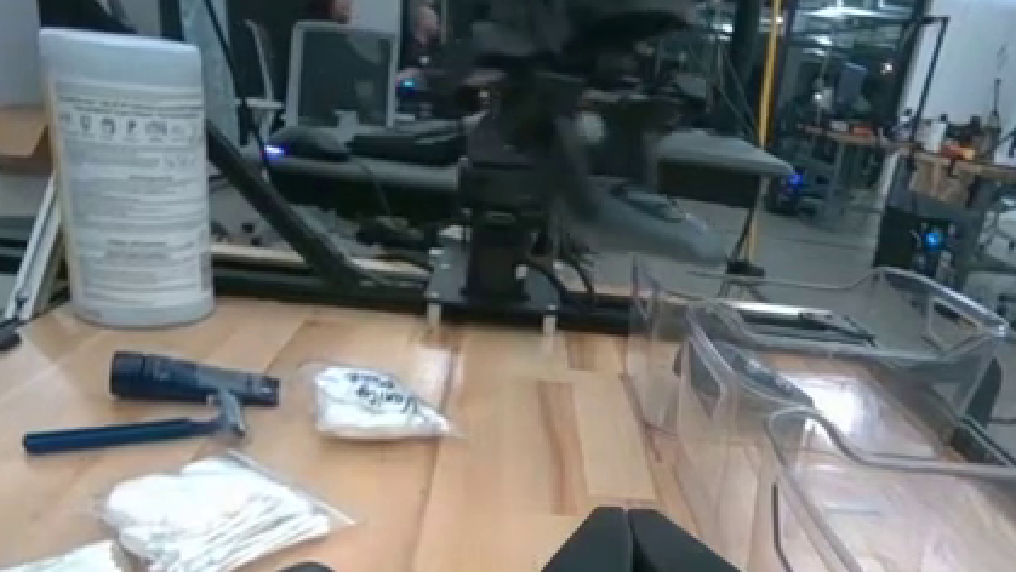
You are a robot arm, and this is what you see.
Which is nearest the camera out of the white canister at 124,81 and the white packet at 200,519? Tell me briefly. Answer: It's the white packet.
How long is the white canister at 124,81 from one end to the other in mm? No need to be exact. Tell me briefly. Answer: It's about 212 mm long.
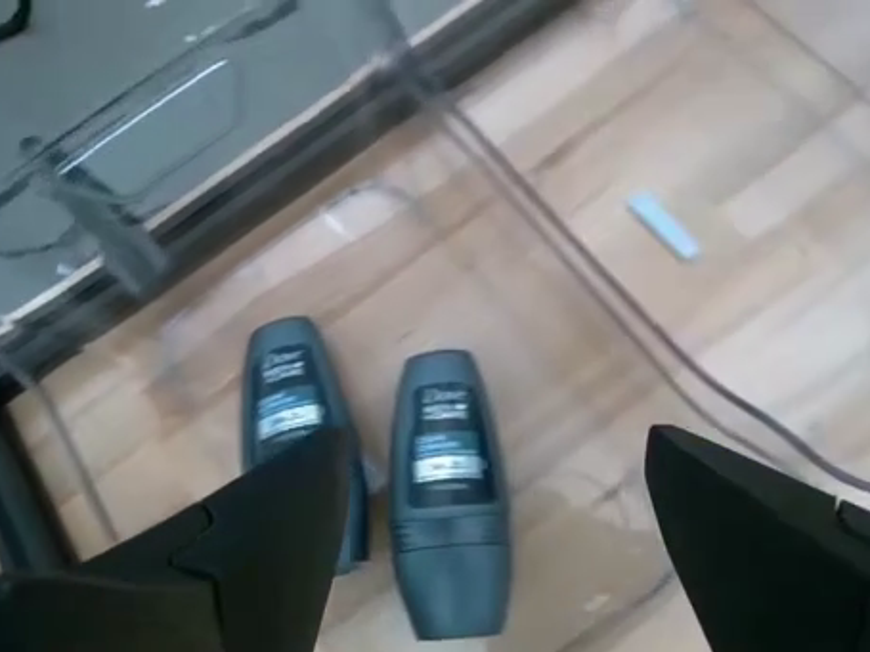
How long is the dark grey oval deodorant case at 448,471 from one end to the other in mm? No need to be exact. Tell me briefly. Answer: It's about 106 mm long.
